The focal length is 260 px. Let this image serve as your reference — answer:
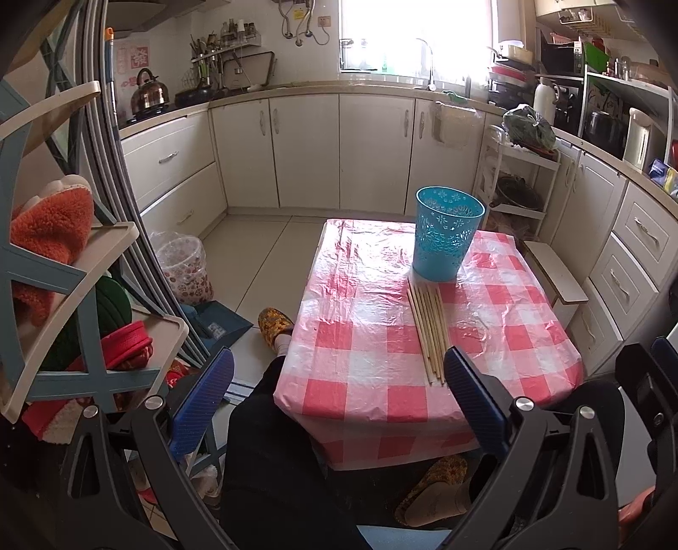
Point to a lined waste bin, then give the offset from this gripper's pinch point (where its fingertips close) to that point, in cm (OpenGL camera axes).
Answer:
(182, 267), offset (-57.2, 6.5, -71.6)

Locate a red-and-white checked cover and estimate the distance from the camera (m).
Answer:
(369, 372), 0.351 m

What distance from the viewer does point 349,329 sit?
0.413 metres

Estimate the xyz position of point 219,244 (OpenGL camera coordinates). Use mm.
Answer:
(-664, 173, -1365)

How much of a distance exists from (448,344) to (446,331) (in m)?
0.028

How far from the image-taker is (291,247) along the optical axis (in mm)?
1336

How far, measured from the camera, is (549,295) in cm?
74.0

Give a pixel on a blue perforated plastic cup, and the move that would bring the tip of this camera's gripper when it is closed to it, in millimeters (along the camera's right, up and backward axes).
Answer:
(447, 234), offset (191, 106, -288)

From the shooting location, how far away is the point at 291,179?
4.547 feet

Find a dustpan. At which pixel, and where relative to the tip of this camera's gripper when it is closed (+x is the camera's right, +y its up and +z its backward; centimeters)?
(220,324), offset (-45.1, -15.6, -80.0)

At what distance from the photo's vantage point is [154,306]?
1.050ft

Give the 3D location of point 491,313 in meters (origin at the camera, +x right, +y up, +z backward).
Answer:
(0.292, -0.072, -0.429)

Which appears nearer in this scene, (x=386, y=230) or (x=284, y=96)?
(x=386, y=230)

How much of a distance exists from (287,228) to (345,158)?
51.4 cm

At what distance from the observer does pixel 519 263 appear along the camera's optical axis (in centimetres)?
54.1

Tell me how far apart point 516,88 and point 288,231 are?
1.655 metres

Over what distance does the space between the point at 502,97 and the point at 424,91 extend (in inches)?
25.40

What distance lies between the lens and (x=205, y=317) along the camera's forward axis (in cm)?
95.7

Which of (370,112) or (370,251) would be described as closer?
(370,251)

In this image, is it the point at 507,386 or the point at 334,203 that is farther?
the point at 334,203

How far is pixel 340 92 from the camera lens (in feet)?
3.399
